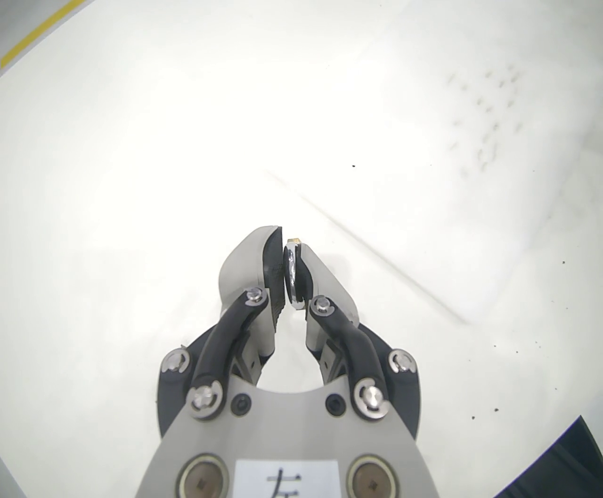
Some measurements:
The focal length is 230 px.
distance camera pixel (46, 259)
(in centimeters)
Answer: 17.3 centimeters.
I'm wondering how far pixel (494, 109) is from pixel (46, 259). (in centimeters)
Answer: 39.7 centimeters.
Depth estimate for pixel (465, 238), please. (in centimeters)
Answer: 17.0 centimeters.
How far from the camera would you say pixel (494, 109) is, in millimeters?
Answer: 175 millimeters.
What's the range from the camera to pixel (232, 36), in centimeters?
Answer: 18.4 centimeters.
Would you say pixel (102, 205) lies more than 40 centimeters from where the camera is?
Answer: No.
